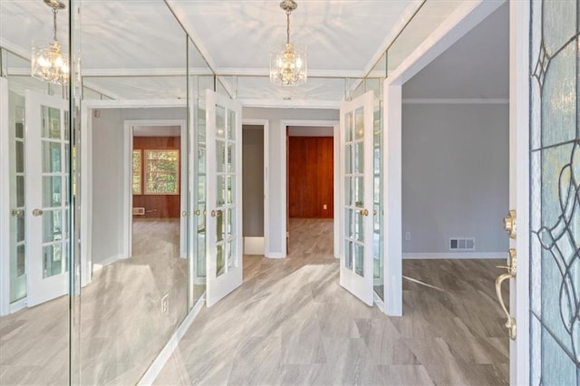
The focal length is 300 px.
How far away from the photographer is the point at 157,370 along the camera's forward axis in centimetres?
198

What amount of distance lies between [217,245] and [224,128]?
1.25m

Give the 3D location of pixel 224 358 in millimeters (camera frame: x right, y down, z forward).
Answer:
(-462, 1162, 2131)

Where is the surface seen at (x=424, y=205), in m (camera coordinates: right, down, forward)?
(2.13, 0.19, 4.81)

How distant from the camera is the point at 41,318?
116 cm

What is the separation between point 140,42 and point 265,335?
2328 mm

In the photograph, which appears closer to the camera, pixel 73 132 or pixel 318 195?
pixel 73 132

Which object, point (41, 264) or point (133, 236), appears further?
point (133, 236)

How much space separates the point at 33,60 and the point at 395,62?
101 inches

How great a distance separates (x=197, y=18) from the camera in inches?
95.7

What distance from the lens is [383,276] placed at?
2879 millimetres

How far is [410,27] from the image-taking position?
240 cm

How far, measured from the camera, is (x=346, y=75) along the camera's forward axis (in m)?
3.61

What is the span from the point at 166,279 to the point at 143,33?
174cm

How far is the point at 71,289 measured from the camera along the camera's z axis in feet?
4.22

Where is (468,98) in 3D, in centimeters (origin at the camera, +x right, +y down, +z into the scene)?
(275, -146, 468)

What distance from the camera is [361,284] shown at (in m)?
3.14

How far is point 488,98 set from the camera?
465cm

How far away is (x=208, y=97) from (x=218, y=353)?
2.26 m

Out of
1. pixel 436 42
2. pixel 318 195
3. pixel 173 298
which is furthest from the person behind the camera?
pixel 318 195

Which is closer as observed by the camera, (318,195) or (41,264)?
(41,264)

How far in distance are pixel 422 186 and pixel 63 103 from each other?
185 inches

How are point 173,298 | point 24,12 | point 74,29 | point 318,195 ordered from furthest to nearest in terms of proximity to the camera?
point 318,195 > point 173,298 > point 74,29 > point 24,12
